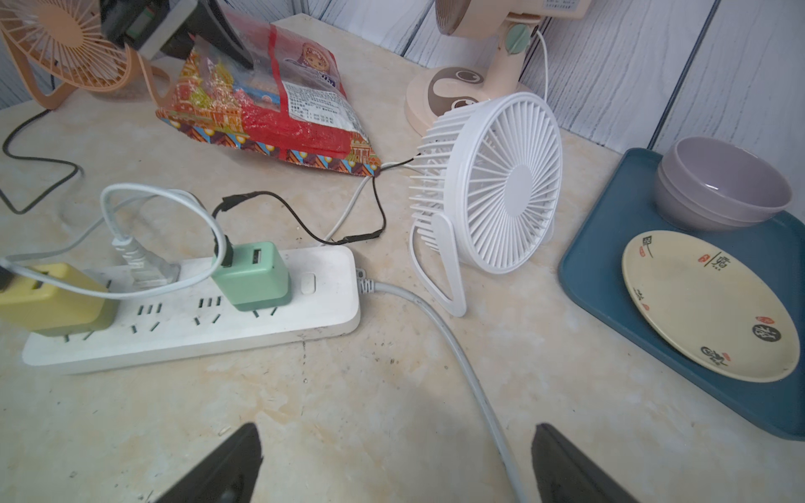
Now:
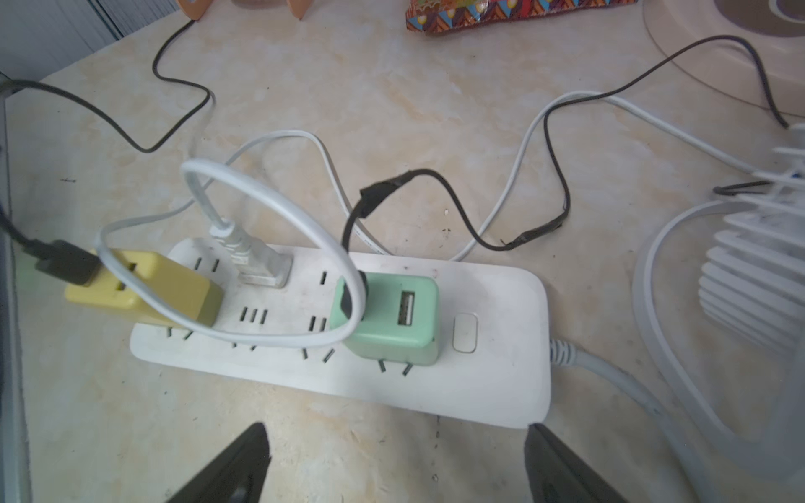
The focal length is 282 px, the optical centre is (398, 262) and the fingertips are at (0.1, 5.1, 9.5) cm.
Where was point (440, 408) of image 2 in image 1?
[297, 326]
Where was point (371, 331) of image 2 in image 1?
[234, 271]
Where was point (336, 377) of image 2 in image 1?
[223, 329]
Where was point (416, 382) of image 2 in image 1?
[280, 316]
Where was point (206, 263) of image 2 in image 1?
[100, 282]
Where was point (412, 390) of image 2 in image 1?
[278, 321]
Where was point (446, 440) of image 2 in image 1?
[310, 357]
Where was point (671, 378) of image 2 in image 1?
[428, 288]
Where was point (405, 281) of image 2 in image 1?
[255, 245]
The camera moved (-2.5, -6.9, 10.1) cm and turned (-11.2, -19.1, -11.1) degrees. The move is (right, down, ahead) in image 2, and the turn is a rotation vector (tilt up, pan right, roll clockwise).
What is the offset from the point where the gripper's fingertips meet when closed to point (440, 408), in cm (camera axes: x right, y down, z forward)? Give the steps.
In image 1: (297, 326)
Lens distortion: small
Without the rotation = (297, 326) rotated by (11.2, 19.1, 11.1) degrees = (391, 257)
Disparity in y = 257 − 408 = -151 px
Pixels from centre = 257 − 262 = -5 px
Depth = (focal length × move down − pixels from centre × move ahead) / disparity = (282 × (-6.9) − (-5) × 10.1) / (-151) = (-1945.8 − (-50.5)) / (-151) = -1895.3 / (-151) = 12.6 cm
Right of the camera ≈ 1.9 cm
Down from the camera ≈ 6.1 cm
From the fingertips = (right, down, depth) − fingertips = (1.9, 6.1, 12.6) − (0.1, 5.1, 9.5) = (1.8, 1.0, 3.1) cm
If I closed now, would that point be between the fingertips? no
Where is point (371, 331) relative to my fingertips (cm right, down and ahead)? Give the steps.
In image 1: (234, 271)
Lens distortion: small
Without the rotation = (234, 271) rotated by (11.2, 19.1, 11.1) degrees = (347, 197)
Disparity in y = 197 − 331 = -134 px
Pixels from centre = 197 − 262 = -65 px
Depth = (focal length × move down − pixels from centre × move ahead) / disparity = (282 × (-6.9) − (-65) × 10.1) / (-134) = (-1945.8 − (-656.5)) / (-134) = -1289.3 / (-134) = 9.6 cm
Right of the camera ≈ -0.9 cm
Down from the camera ≈ 2.2 cm
From the fingertips = (right, down, depth) − fingertips = (-0.9, 2.2, 9.6) − (0.1, 5.1, 9.5) = (-1.0, -2.9, 0.1) cm
If I closed now, would that point be between the fingertips? no
